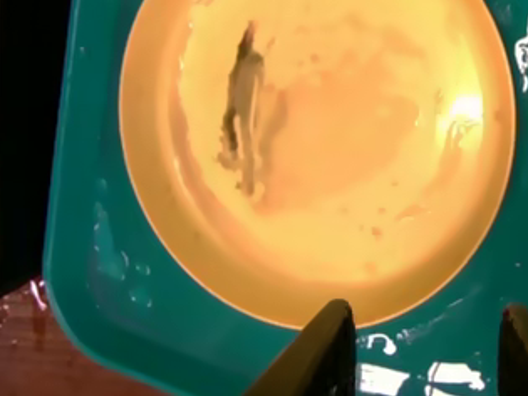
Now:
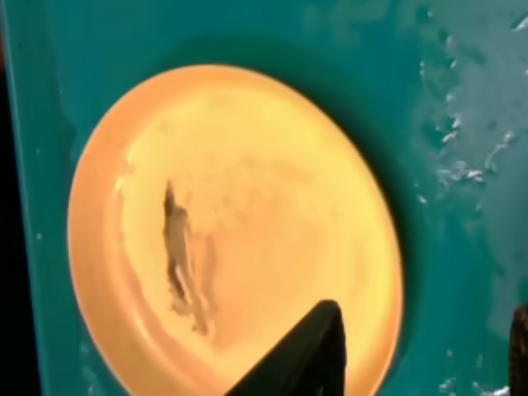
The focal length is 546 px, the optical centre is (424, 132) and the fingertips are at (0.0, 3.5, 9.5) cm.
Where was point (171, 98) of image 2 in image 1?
out of view
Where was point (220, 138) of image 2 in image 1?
out of view
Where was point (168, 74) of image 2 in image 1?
out of view
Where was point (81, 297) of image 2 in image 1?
[123, 126]
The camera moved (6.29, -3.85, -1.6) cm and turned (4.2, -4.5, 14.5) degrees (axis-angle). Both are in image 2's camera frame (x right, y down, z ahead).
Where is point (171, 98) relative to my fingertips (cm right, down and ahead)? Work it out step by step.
In image 1: out of view, so can't triangulate
Depth ≈ 26.8 cm
Right of the camera = (x − centre x) × depth / focal length = (171 − 424) × 26.8 / 546 = -12.4 cm
Down from the camera = (y − centre y) × depth / focal length = (98 − 132) × 26.8 / 546 = -1.7 cm
Offset = (right, down, depth) − fingertips = (-12.4, -1.7, 26.8) − (0.0, 3.5, 9.5) = (-12.4, -5.2, 17.3) cm
Between the fingers? no
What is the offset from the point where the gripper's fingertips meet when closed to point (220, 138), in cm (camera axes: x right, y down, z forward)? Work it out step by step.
In image 1: out of view, so can't triangulate
Depth ≈ 26.6 cm
Right of the camera = (x − centre x) × depth / focal length = (220 − 424) × 26.6 / 546 = -9.9 cm
Down from the camera = (y − centre y) × depth / focal length = (138 − 132) × 26.6 / 546 = 0.3 cm
Offset = (right, down, depth) − fingertips = (-9.9, 0.3, 26.6) − (0.0, 3.5, 9.5) = (-9.9, -3.2, 17.1) cm
Between the fingers? no
